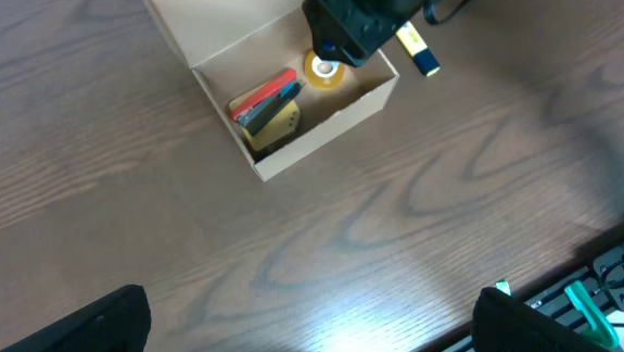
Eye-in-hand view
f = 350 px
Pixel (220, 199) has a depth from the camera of 46.6 cm.
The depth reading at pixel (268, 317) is 43.7 cm.
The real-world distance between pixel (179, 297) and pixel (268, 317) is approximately 11.6 cm.
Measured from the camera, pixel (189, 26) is 40.8 cm away.
